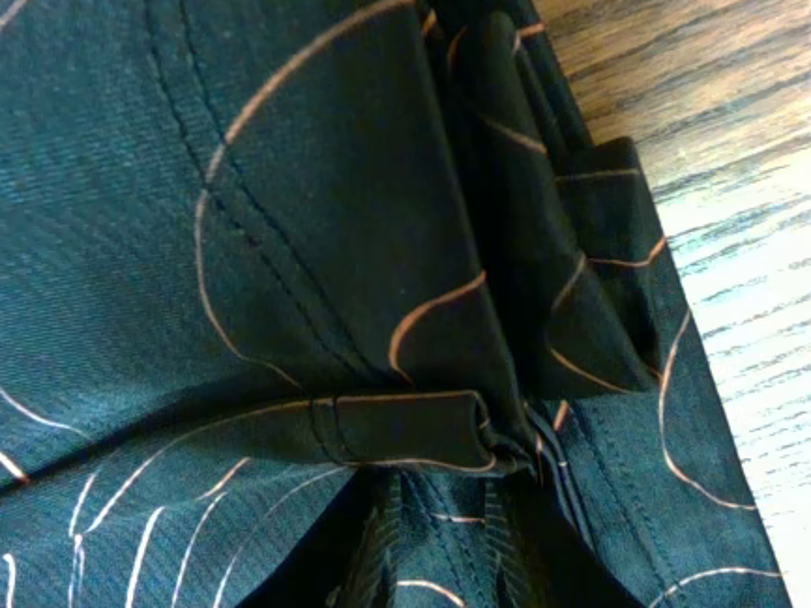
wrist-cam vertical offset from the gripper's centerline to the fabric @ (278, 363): up by 2.6 cm
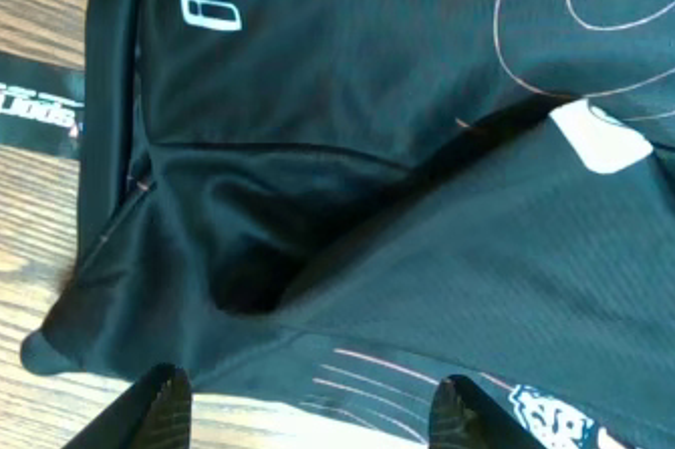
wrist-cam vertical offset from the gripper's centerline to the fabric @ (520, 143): up by 0.4 cm
